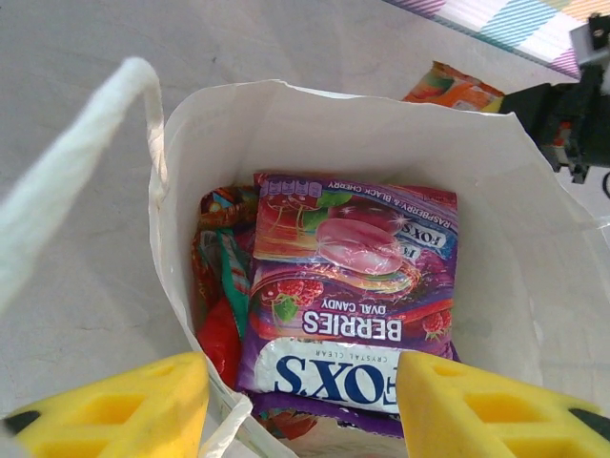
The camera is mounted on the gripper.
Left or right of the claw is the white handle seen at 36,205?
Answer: Left.
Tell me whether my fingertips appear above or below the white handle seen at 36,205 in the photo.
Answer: Below.
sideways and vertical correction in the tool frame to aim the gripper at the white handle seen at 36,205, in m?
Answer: Left by 0.232 metres / down by 0.051 metres.
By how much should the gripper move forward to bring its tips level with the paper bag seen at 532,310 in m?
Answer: 0.114 metres.
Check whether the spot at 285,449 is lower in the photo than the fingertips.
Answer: Yes.
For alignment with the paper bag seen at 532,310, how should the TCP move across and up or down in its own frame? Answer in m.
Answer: Right by 0.142 metres / down by 0.071 metres.
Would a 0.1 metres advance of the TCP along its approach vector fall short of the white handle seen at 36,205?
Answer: Yes.
